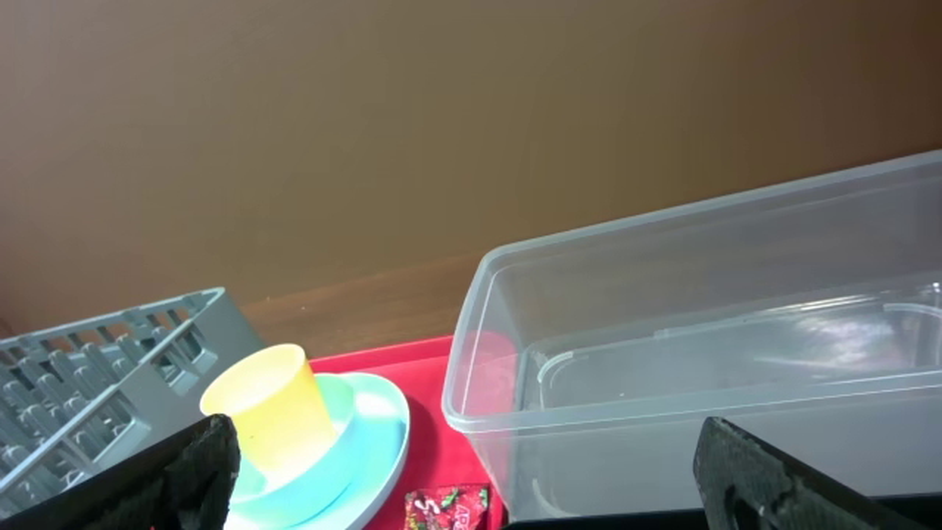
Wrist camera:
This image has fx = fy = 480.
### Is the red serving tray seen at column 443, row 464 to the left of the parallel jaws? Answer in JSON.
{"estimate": true}

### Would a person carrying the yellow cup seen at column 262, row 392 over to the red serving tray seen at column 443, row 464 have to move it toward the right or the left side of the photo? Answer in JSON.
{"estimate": "right"}

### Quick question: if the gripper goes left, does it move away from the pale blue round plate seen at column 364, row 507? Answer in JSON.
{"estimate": false}

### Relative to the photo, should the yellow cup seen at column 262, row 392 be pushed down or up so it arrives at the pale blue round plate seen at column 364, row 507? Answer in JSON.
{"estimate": "down"}

